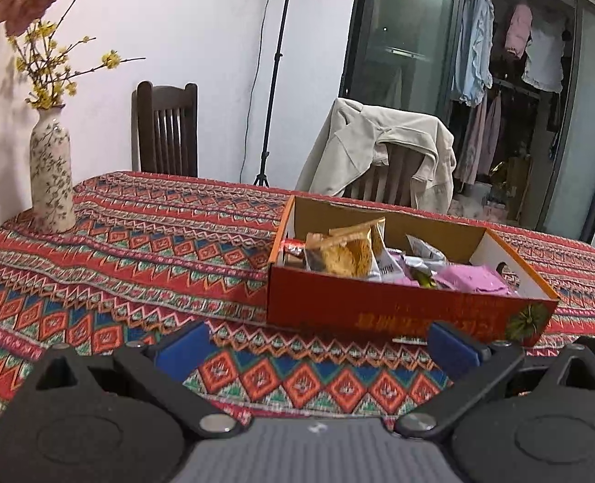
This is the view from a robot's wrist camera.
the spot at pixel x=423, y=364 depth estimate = 30.1 cm
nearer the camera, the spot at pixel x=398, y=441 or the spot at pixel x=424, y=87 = The spot at pixel x=398, y=441
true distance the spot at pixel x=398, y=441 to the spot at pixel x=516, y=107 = 401.9 cm
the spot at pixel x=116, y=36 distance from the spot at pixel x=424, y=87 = 184.9 cm
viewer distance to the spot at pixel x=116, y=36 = 62.9 cm
